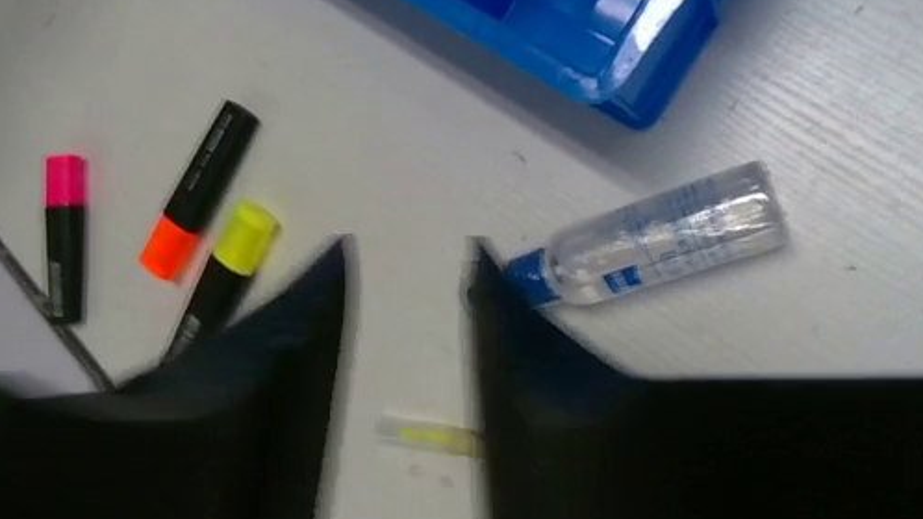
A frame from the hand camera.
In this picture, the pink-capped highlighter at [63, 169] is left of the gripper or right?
left
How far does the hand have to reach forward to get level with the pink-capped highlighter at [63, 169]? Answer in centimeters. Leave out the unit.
20.2
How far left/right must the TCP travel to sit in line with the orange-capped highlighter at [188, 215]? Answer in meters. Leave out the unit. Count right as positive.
-0.133
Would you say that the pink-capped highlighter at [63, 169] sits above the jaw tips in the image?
yes
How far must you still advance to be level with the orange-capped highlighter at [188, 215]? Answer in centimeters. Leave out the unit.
14.9
